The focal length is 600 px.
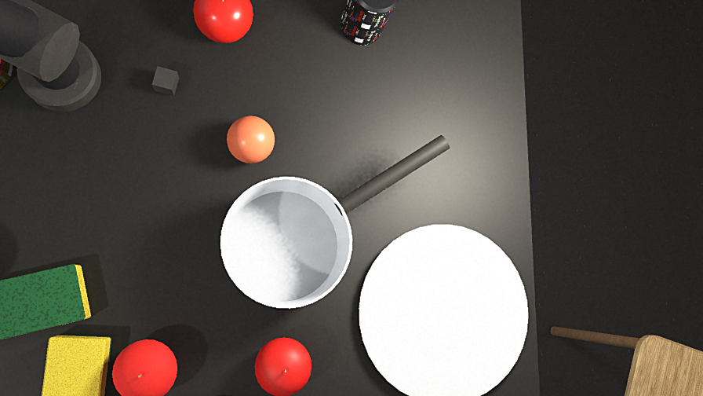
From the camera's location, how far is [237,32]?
844mm

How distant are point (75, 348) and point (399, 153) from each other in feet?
1.715

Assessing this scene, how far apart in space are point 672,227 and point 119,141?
186.9 cm

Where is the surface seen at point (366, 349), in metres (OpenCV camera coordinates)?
(0.021, 0.219, 0.866)

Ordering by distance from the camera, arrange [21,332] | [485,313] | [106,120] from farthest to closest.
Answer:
1. [485,313]
2. [106,120]
3. [21,332]

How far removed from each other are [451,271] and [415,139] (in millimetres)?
209

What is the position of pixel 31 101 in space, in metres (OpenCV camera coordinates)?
(-0.445, -0.134, 0.832)

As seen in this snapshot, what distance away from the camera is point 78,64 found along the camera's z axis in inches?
31.82

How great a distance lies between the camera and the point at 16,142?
0.821 m

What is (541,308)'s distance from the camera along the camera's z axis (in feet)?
6.284

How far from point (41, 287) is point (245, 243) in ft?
0.870

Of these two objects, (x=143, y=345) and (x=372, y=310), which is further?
(x=372, y=310)

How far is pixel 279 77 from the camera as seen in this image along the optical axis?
0.900 meters

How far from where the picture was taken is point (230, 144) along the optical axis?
0.825m

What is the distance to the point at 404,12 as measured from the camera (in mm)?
951

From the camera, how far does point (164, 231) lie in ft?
2.753

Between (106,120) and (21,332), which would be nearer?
(21,332)
